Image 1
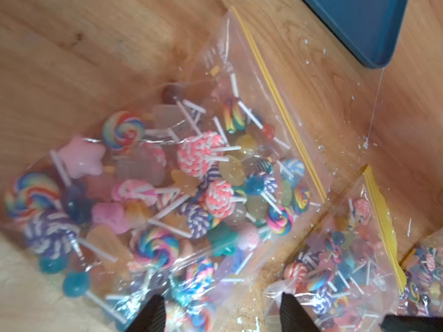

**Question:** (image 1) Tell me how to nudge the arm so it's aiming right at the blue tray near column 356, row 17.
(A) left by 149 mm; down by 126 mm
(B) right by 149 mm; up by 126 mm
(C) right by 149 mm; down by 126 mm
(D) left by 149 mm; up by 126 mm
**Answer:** B

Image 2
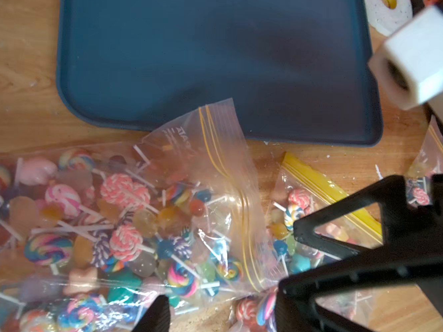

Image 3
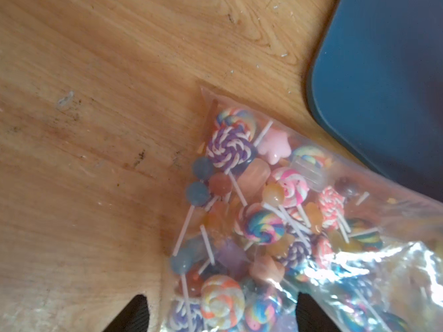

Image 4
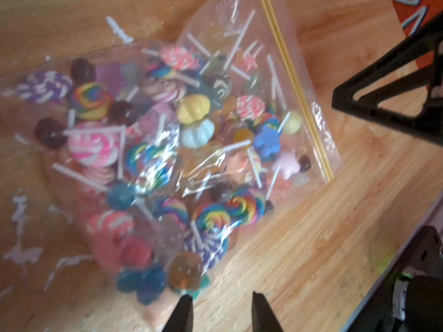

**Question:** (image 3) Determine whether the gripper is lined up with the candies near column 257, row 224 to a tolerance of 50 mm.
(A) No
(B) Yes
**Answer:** B

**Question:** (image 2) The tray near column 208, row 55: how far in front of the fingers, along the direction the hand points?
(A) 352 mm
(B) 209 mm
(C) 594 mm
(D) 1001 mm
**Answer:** B

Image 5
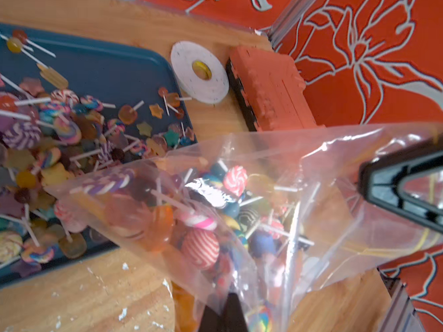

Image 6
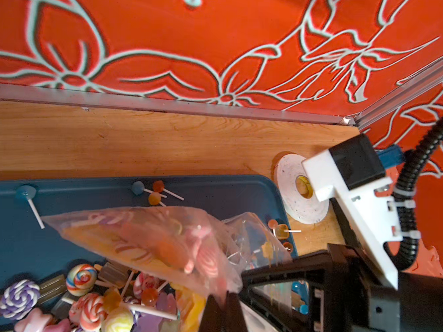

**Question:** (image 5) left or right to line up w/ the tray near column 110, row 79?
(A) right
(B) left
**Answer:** B

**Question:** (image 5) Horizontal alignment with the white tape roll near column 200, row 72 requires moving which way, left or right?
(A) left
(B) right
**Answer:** A

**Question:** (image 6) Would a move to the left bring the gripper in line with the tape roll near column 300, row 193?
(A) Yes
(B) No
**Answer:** B

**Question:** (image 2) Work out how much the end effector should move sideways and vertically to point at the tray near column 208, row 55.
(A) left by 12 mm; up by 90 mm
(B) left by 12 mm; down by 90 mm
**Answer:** A

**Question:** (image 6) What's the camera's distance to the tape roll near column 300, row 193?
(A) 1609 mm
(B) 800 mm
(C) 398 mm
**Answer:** C

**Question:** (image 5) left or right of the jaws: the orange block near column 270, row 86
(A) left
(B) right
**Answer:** B

